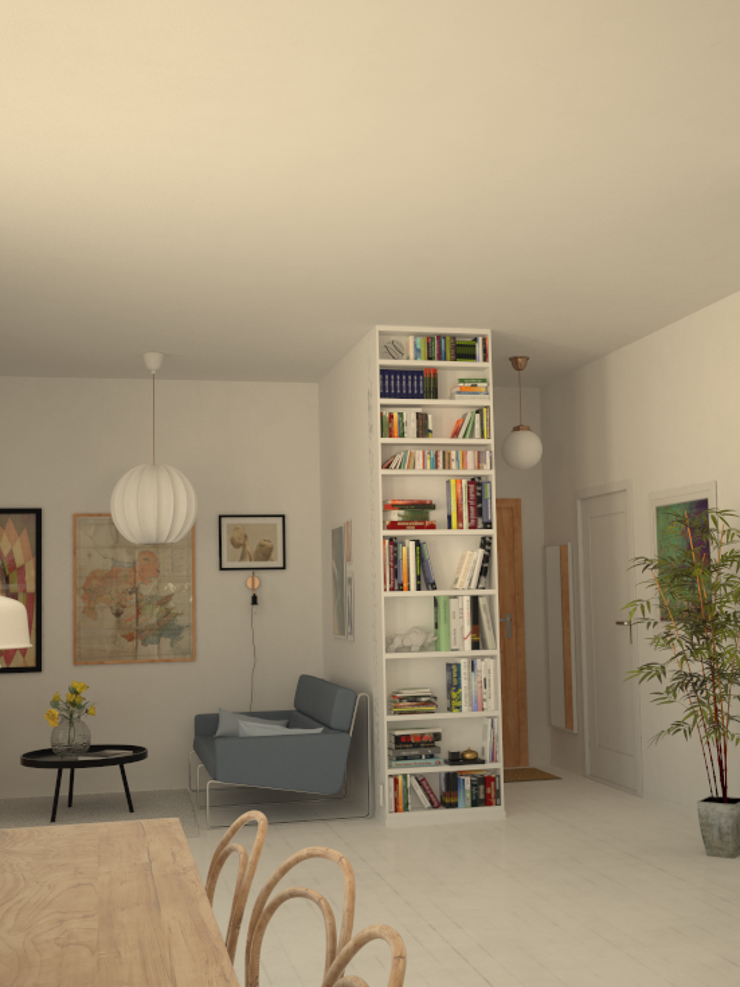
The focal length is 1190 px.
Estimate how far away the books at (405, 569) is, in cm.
703.5
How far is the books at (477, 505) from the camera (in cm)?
718.8
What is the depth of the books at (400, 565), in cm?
703.6
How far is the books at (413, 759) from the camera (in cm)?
698.3
